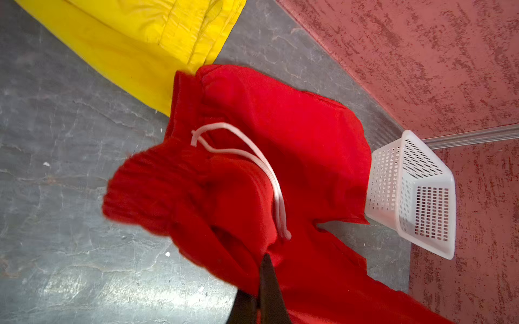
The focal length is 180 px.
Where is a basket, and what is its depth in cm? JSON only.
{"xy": [411, 192], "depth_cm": 66.8}
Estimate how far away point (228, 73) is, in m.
0.32
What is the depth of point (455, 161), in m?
0.68
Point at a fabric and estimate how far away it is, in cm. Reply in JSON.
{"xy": [321, 171], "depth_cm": 43.9}
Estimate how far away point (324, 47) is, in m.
0.53
